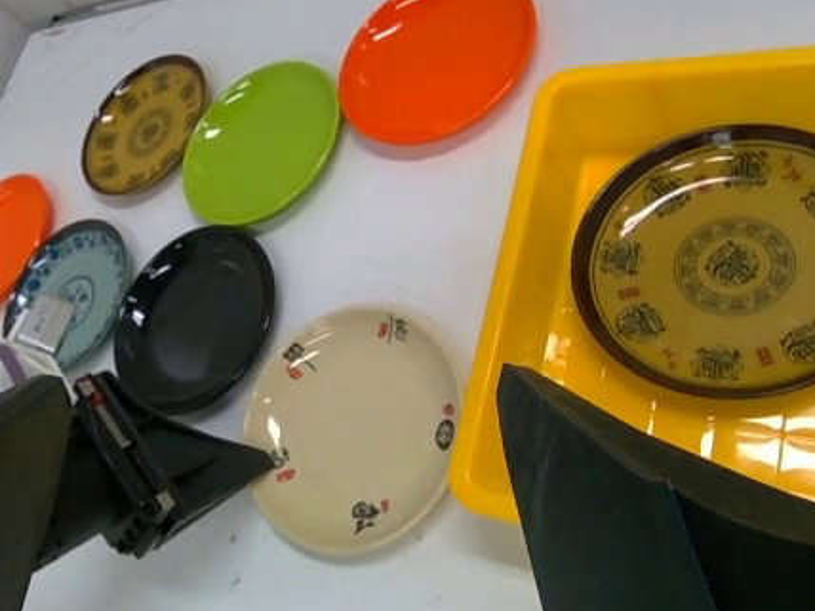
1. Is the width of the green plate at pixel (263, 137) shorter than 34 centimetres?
yes
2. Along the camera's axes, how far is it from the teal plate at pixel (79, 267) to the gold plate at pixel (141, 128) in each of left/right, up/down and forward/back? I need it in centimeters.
right by 4.8 centimetres, up by 13.2 centimetres, forward by 3.7 centimetres
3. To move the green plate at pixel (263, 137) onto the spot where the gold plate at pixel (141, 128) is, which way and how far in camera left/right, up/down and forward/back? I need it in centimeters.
left by 12.1 centimetres, up by 3.0 centimetres, forward by 10.2 centimetres
